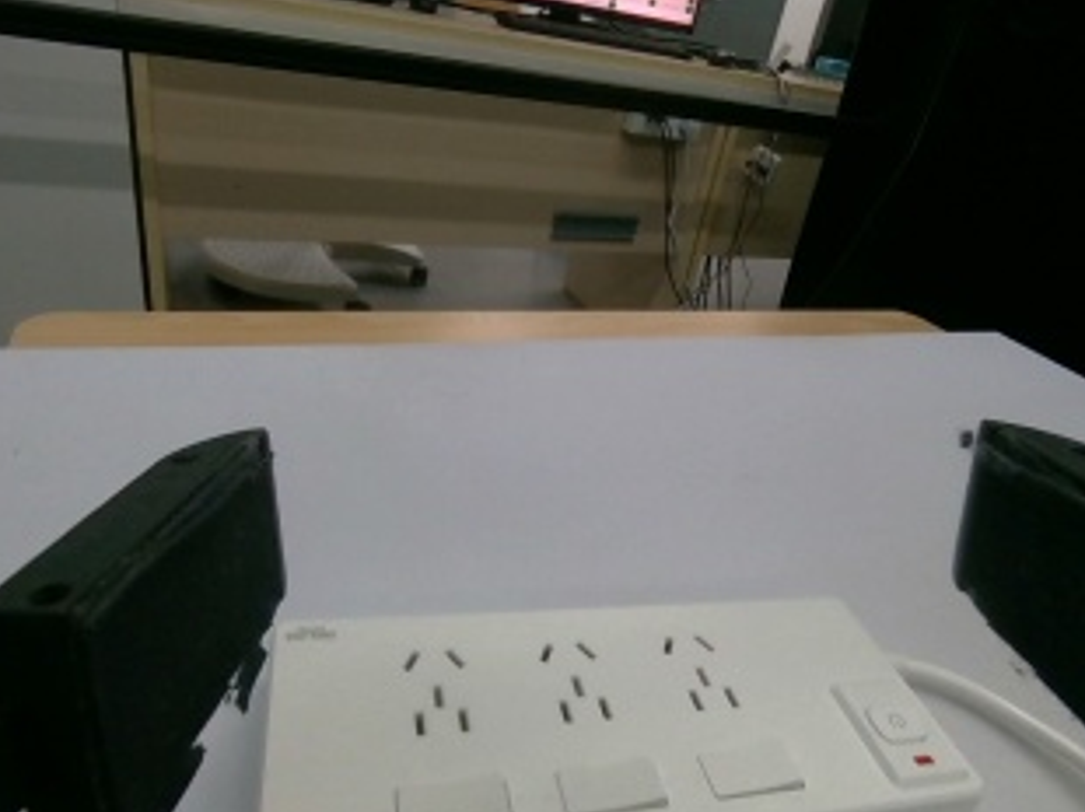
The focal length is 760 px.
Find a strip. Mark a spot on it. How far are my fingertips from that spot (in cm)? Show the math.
Where the fingertips would meet: at (604, 463), depth ≈ 11.4 cm
Strip: at (610, 719), depth ≈ 23.3 cm
Ahead = object depth - fingertip depth = 23.3 - 11.4 = 11.9 cm
Right of the fingertips ≈ 1.2 cm
Down from the fingertips ≈ 8.6 cm
Distance = sqrt(ahead^2 + right^2 + down^2) = sqrt(11.9^2 + 1.2^2 + 8.6^2) = 14.7 cm
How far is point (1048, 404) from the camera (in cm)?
59.0
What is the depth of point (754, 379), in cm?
53.3
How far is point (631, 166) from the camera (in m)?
1.633
